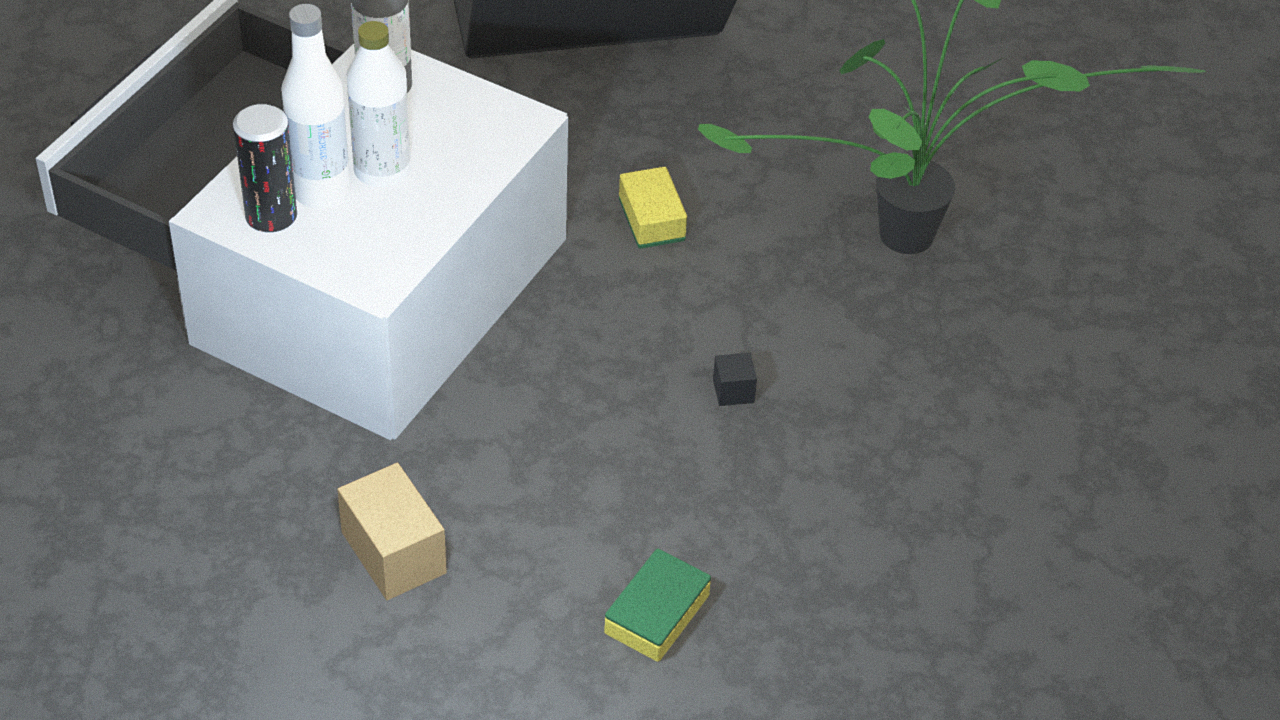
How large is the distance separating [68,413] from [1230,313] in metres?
1.277

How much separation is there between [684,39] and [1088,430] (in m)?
0.756

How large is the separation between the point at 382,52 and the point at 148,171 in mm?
382

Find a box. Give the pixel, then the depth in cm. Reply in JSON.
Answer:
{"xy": [392, 531], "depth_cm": 216.3}

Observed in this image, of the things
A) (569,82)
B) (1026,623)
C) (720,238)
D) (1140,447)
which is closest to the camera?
(1026,623)

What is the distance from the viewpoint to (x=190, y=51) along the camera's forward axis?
8.175ft

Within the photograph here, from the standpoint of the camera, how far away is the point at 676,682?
7.037ft

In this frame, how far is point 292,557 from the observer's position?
2.228m

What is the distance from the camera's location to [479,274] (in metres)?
2.360

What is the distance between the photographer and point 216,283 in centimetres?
230.7

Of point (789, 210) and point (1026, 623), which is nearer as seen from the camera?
point (1026, 623)

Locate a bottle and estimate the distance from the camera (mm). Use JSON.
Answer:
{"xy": [378, 110], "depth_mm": 2243}

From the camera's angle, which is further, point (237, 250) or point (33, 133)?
point (33, 133)

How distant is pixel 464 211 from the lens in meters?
2.302

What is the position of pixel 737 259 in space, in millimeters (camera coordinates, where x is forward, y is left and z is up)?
(2532, -111, 114)

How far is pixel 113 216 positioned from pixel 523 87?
1.908 ft

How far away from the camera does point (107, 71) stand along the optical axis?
8.880ft

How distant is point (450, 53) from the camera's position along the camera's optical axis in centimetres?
275.3

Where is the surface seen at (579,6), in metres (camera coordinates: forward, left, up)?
(2.628, 0.071, 0.416)
